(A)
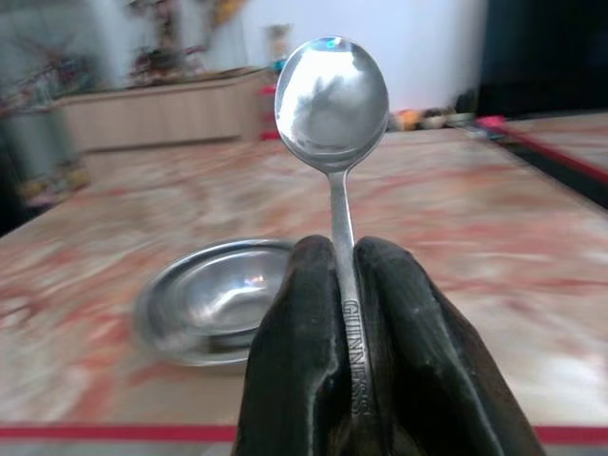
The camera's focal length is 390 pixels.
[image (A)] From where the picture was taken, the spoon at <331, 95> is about fourteen centimetres away.
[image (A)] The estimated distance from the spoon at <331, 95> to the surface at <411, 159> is seventy centimetres.
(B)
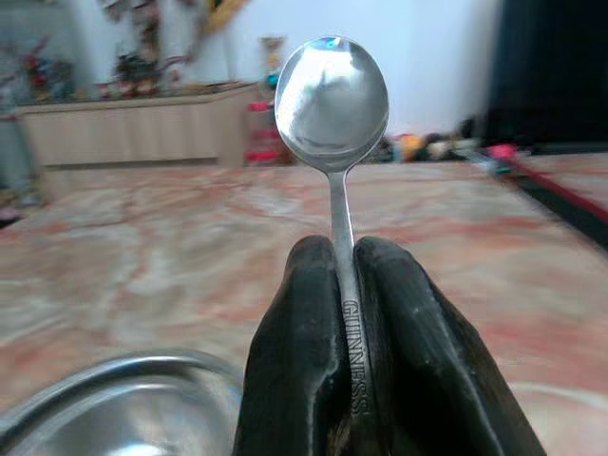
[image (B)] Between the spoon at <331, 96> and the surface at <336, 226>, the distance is five centimetres.
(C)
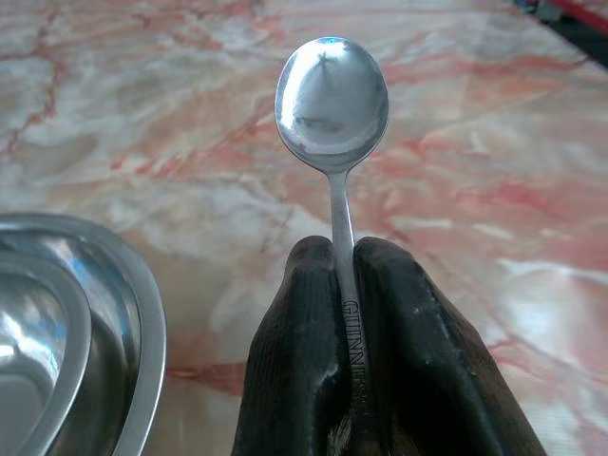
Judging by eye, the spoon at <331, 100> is fourteen centimetres from the camera.
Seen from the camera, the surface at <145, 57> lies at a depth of forty-six centimetres.
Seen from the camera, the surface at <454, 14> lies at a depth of fifty-six centimetres.
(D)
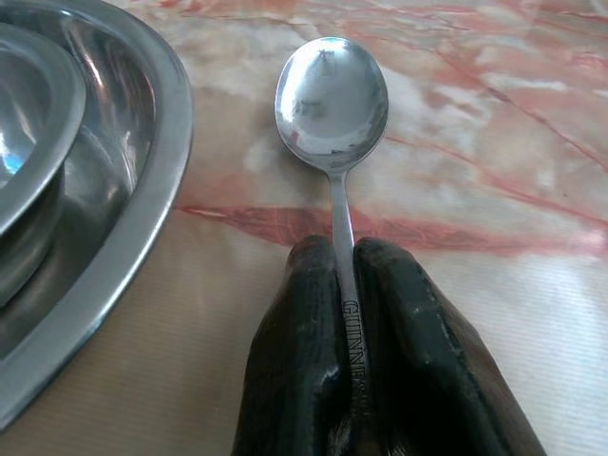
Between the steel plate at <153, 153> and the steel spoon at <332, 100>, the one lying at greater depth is the steel spoon.
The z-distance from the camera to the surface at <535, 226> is twelve centimetres.
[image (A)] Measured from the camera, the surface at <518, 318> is thirty-two centimetres away.
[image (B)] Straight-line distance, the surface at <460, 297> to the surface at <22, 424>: thirty-six centimetres.
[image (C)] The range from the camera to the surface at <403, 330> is six centimetres.
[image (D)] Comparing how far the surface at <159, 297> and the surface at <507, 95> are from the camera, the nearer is the surface at <159, 297>.
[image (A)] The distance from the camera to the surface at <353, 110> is fourteen centimetres.
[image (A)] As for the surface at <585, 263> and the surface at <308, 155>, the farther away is the surface at <585, 263>.
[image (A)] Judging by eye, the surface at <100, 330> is thirty-six centimetres from the camera.
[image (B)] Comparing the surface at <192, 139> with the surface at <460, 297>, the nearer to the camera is the surface at <460, 297>.
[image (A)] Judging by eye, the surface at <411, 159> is eighty centimetres from the camera.
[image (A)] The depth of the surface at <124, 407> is twenty-seven centimetres.
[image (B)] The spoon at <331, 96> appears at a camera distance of fourteen centimetres.
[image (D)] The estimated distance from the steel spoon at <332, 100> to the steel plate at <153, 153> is eight centimetres.
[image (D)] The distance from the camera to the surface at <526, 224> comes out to twelve centimetres.
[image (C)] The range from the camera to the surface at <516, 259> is twenty-one centimetres.
